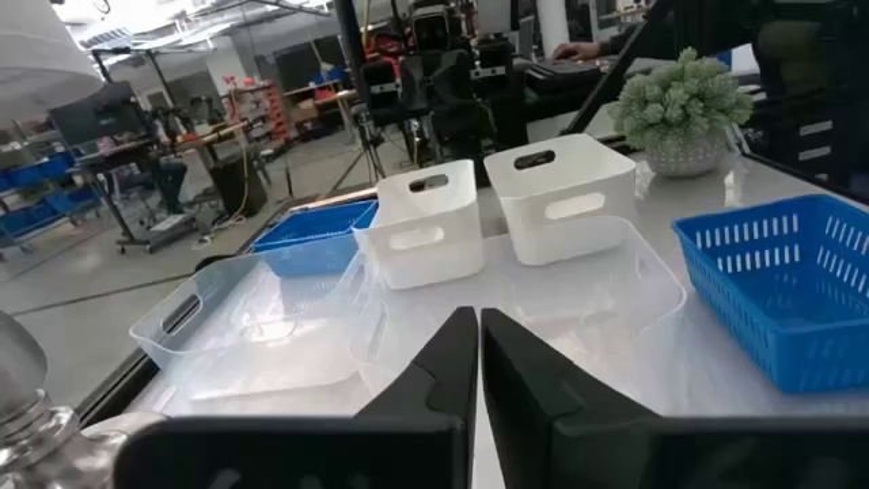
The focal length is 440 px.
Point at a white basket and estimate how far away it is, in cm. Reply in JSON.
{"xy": [589, 184], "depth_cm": 44.1}
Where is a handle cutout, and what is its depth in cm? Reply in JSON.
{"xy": [575, 205], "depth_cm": 45.3}
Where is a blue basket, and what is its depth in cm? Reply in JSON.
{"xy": [777, 258], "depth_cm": 35.1}
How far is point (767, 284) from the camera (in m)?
0.34
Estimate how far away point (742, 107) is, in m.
0.57
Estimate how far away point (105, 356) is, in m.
2.17
